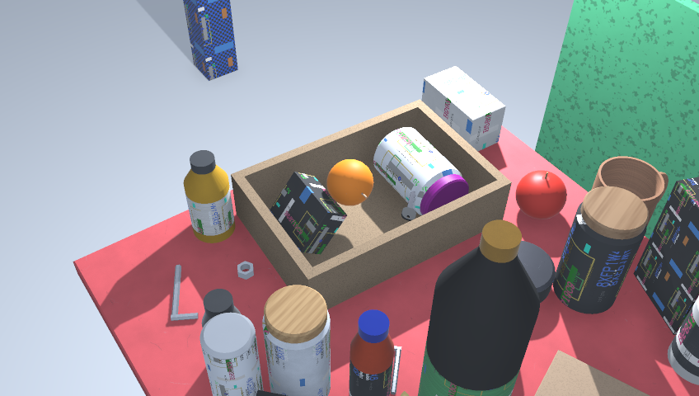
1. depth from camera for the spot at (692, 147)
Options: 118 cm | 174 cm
118 cm
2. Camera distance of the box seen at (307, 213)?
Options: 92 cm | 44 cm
92 cm
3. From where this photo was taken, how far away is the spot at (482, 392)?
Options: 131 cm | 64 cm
64 cm
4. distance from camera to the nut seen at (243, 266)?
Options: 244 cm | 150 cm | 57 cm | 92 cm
92 cm
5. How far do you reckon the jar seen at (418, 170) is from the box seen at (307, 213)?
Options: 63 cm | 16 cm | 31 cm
16 cm
